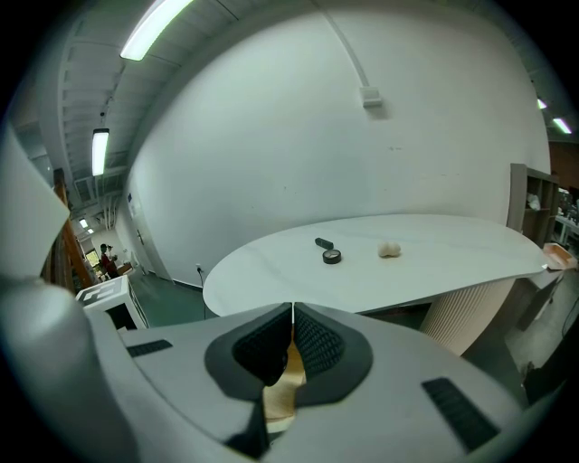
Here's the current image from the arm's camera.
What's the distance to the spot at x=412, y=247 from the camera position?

29.8 centimetres

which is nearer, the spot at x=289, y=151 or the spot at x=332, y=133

The spot at x=332, y=133

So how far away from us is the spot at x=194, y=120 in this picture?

76.9 centimetres

